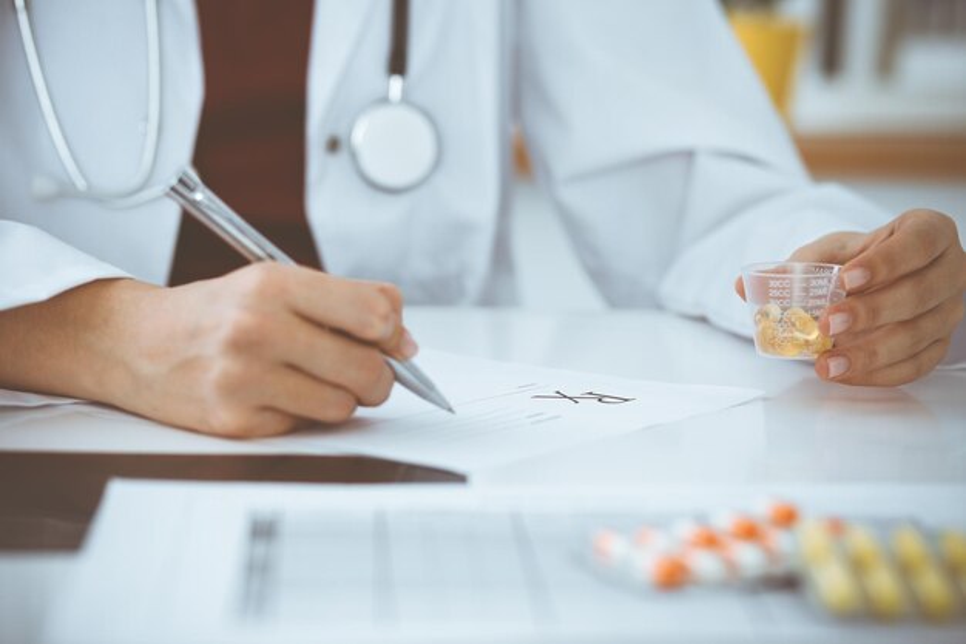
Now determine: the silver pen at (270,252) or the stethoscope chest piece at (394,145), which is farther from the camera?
The stethoscope chest piece is more distant.
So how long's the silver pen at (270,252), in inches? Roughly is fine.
Best guess, 5 inches.
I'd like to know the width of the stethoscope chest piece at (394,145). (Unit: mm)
Something like 46 millimeters.
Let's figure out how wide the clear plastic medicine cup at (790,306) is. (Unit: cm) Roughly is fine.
My estimate is 4 centimeters.
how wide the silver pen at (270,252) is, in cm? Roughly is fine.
Approximately 1 centimeter.
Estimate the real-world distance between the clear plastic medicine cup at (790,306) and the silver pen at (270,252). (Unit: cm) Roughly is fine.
approx 21 centimeters
